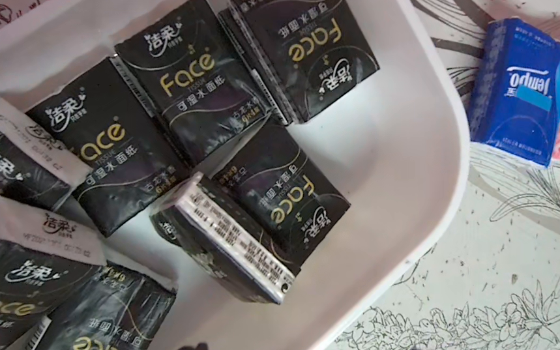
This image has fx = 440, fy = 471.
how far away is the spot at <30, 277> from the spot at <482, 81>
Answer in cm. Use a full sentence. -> distance from the spot at <482, 81> to the spot at <30, 277> is roughly 24.4 cm
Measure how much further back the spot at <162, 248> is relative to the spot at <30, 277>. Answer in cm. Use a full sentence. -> In this image, the spot at <162, 248> is behind the spot at <30, 277> by roughly 5.5 cm.
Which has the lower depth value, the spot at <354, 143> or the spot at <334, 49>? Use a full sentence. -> When the spot at <354, 143> and the spot at <334, 49> are compared by distance to the camera, the closer is the spot at <334, 49>.
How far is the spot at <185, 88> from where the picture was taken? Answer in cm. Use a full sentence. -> From the lens, the spot at <185, 88> is about 20.2 cm away.
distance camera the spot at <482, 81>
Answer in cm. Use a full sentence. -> The camera is separated from the spot at <482, 81> by 25.2 cm.
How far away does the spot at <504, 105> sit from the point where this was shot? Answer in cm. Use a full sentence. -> The spot at <504, 105> lies at roughly 23.8 cm from the camera.
